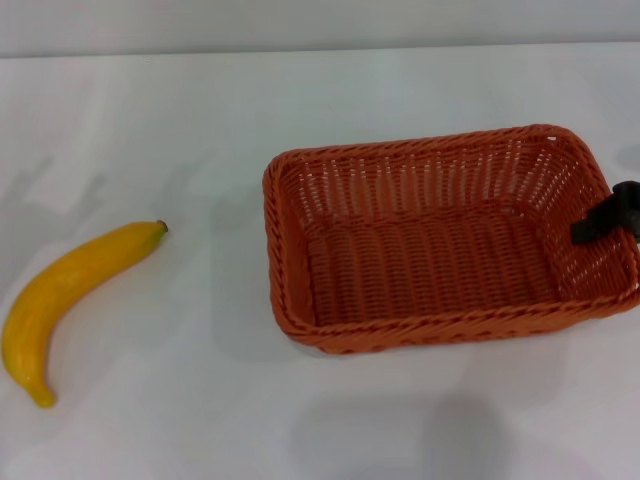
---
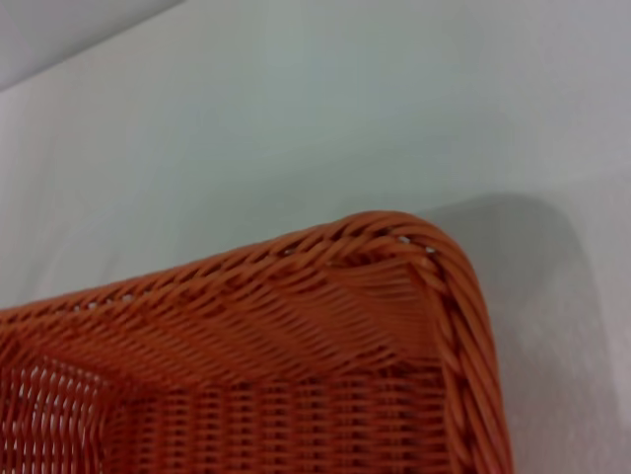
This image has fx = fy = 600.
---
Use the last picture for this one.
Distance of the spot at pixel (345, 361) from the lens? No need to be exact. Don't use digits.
Two hundred fifty-six millimetres
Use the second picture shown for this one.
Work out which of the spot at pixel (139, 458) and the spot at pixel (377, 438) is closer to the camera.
The spot at pixel (377, 438)
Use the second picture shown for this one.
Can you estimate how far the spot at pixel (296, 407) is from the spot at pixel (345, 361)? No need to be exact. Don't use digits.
Thirty-three millimetres
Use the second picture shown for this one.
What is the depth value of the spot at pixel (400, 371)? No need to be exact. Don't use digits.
Two hundred forty-eight millimetres
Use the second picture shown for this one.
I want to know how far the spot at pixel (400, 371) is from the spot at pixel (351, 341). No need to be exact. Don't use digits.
Twenty-five millimetres
